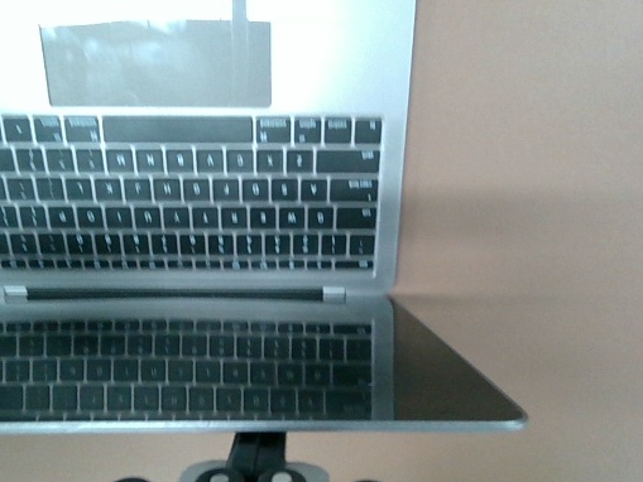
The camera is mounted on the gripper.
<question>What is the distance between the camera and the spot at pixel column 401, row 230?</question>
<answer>13.3 inches</answer>
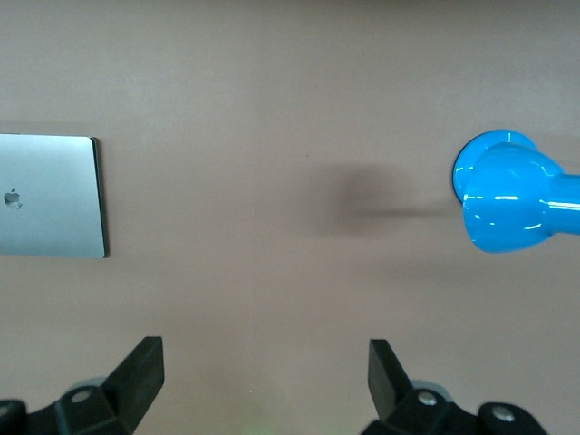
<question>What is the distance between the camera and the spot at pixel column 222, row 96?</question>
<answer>22.1 inches</answer>
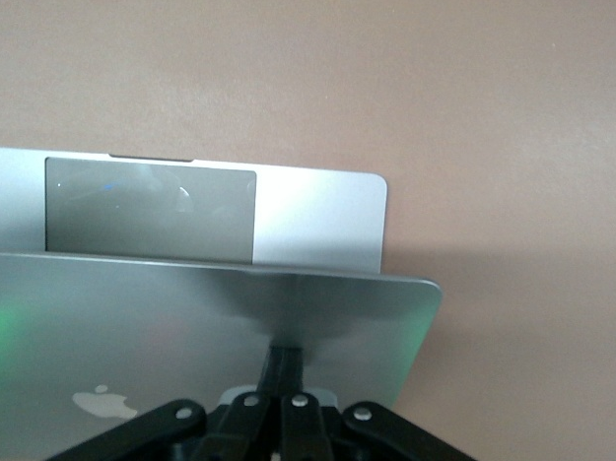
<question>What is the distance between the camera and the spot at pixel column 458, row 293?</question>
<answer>10.3 inches</answer>
